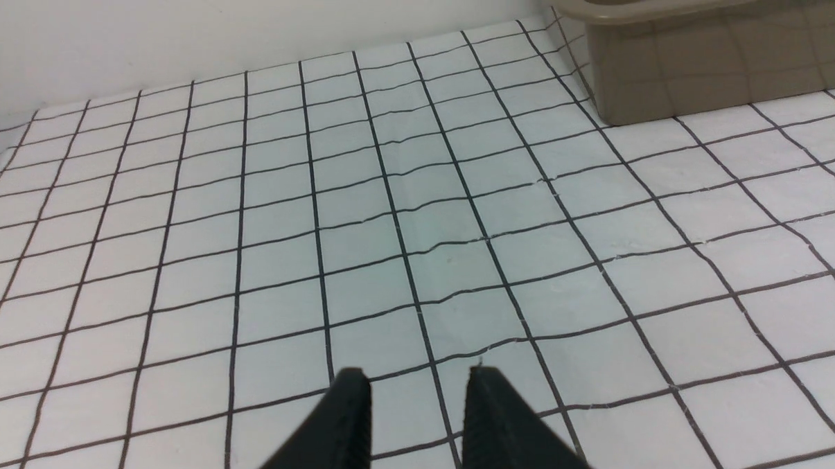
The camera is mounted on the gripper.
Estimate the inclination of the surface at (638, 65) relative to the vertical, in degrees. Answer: 12 deg
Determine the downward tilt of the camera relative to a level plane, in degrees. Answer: 41 deg
